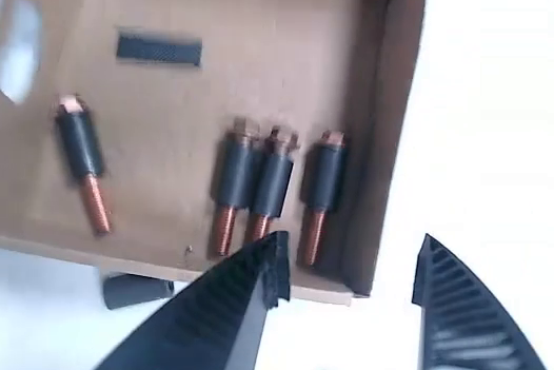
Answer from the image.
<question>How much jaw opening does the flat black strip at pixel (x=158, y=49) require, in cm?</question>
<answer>1.6 centimeters</answer>
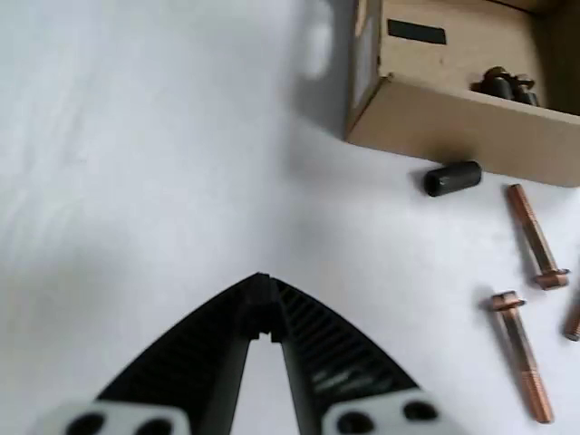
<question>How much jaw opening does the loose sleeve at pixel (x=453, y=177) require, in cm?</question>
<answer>1.9 centimeters</answer>
